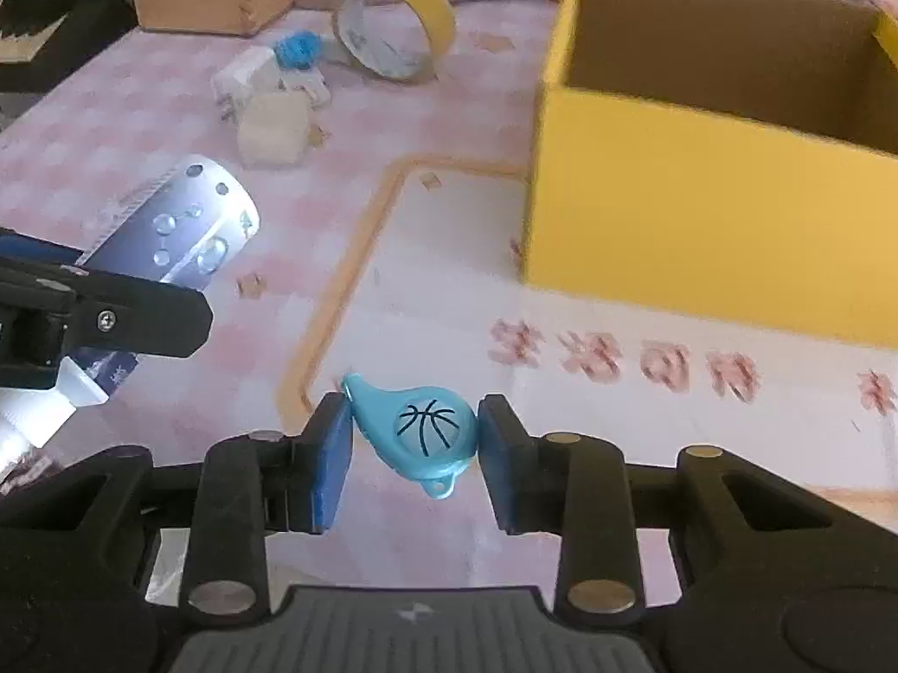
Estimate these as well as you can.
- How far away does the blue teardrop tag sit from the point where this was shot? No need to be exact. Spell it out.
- Fifteen centimetres
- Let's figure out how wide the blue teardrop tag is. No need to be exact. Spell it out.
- Two centimetres
